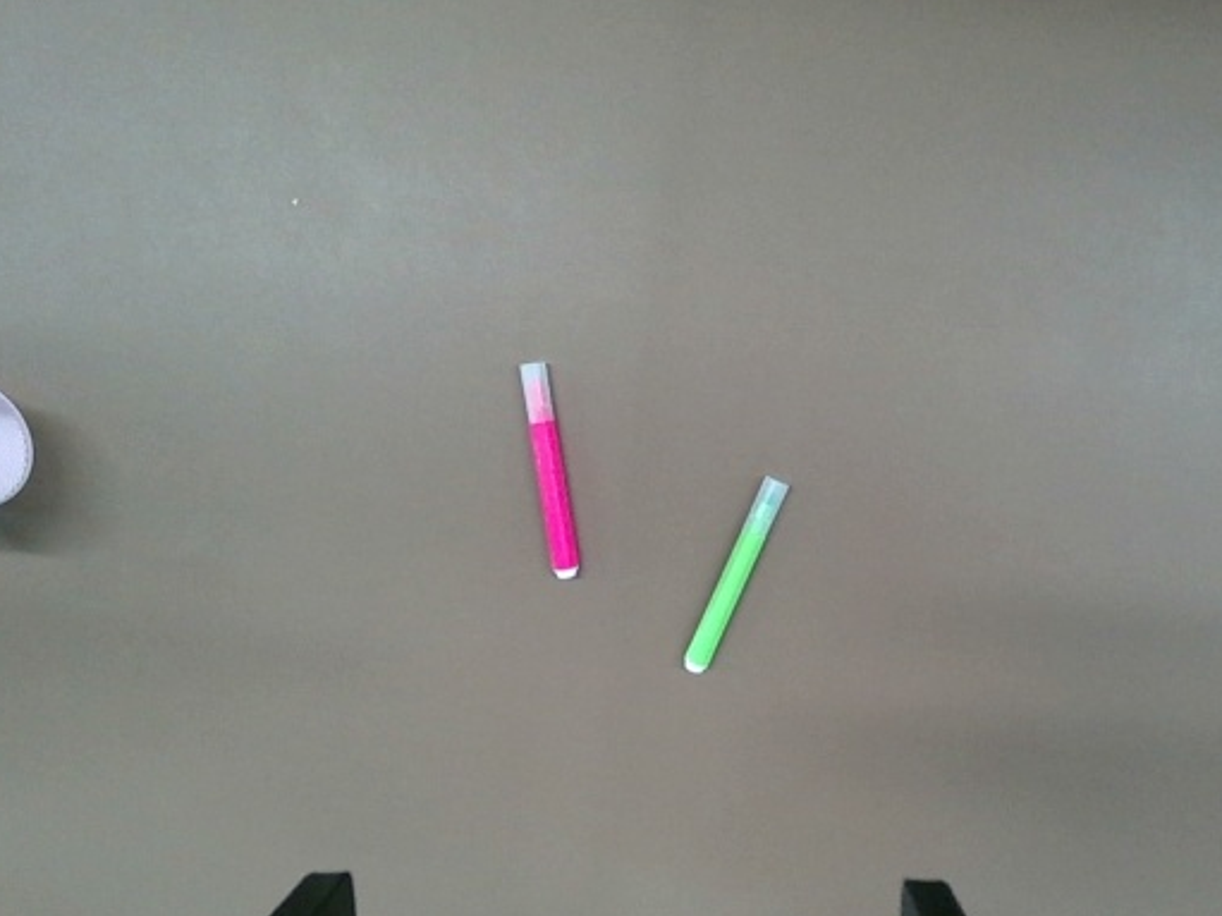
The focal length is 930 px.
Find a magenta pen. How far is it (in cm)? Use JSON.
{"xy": [553, 474], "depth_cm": 56.4}
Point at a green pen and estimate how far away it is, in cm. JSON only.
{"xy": [735, 579], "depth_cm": 57.5}
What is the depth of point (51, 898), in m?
0.648
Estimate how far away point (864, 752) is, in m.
0.608
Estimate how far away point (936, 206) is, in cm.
53.6
